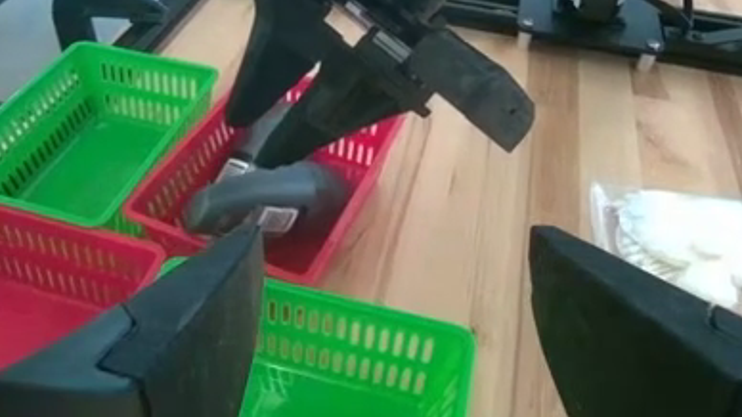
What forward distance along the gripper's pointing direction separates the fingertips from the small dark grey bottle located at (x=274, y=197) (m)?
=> about 0.205 m
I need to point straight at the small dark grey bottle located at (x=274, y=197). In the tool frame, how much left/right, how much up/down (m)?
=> left: 0.050 m; down: 0.083 m
